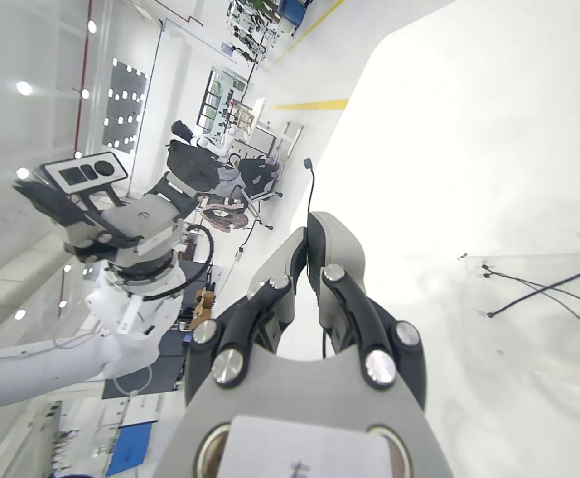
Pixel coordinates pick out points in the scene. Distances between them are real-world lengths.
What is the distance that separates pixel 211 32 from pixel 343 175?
7.399m

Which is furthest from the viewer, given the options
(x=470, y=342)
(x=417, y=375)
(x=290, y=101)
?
(x=290, y=101)

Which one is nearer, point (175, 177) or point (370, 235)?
point (175, 177)

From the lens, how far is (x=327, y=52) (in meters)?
2.701

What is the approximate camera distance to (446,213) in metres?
0.278

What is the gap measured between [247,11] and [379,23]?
4455 mm

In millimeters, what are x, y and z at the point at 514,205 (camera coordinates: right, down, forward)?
(227, -20, 222)

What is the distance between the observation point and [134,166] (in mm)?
5851

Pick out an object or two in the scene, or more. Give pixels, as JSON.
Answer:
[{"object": "zip tie", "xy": [312, 190]}]

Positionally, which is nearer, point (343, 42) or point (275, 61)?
point (343, 42)

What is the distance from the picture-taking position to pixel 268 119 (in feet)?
14.554

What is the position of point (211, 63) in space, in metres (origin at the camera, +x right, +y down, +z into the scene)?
(-2.692, -4.528, 5.689)

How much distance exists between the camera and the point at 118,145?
5606 mm

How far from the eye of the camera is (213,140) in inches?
105.42

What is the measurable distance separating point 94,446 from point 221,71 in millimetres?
8918

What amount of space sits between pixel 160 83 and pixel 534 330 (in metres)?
7.759

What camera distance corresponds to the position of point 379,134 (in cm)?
43.3

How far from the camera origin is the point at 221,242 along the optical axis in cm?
511.0
